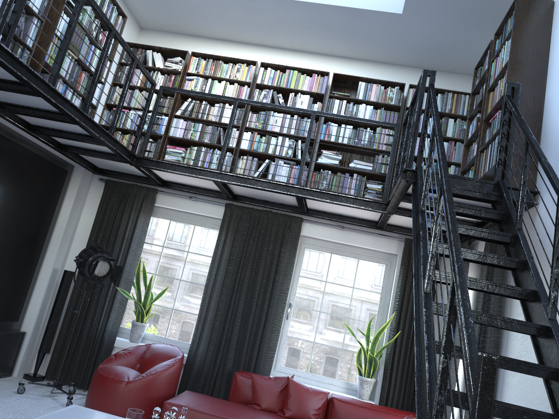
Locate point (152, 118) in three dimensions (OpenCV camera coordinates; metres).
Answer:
(-1.35, -0.76, 5.15)

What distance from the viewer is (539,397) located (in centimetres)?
283

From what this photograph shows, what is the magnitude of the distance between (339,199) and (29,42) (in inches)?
122

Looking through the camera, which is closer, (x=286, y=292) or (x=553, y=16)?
(x=553, y=16)

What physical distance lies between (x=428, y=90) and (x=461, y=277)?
2325 mm

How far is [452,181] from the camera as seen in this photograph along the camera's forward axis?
3471mm

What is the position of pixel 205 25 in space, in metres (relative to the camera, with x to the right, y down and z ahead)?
(-0.94, -2.08, 6.13)

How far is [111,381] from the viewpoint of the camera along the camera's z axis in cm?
448

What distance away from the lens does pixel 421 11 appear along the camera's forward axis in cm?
493

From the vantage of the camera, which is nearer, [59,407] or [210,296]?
[59,407]

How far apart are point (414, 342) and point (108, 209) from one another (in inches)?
149

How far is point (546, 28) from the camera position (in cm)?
381

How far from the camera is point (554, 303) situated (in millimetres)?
2218

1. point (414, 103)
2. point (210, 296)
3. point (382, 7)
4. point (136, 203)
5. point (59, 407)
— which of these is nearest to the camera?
point (414, 103)

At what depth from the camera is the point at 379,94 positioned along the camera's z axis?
5.68 meters

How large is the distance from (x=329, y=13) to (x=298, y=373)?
3.98m

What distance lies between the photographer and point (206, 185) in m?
5.61

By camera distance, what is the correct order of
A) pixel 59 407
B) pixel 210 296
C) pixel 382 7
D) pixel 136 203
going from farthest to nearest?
1. pixel 136 203
2. pixel 210 296
3. pixel 382 7
4. pixel 59 407

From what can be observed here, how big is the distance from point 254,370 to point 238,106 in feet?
10.0

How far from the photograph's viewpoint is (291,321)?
5.52 meters

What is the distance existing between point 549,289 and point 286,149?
145 inches

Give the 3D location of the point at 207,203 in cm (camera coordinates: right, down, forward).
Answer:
(-87, 16, 583)

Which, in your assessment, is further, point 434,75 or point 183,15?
point 183,15
